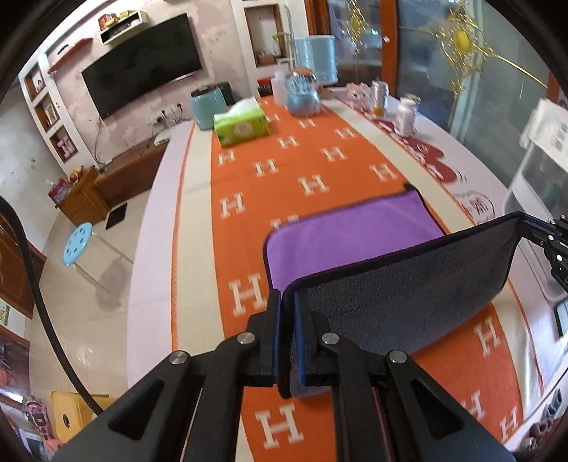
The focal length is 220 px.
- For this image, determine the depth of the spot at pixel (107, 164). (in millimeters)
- 1668 mm
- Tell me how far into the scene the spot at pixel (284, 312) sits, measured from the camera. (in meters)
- 0.107 m
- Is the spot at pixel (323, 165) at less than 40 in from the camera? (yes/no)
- Yes
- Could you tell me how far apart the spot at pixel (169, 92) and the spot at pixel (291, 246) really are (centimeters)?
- 208.3 cm
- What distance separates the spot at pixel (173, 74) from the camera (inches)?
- 51.3 in
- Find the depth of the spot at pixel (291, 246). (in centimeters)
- 30.5 cm
